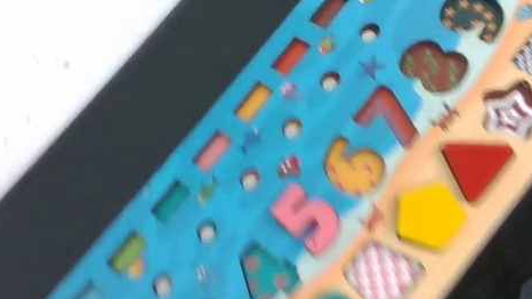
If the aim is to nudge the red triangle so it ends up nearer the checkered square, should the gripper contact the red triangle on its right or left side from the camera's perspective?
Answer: right
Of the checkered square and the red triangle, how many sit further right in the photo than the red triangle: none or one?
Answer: none
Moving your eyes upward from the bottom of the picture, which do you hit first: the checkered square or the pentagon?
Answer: the checkered square
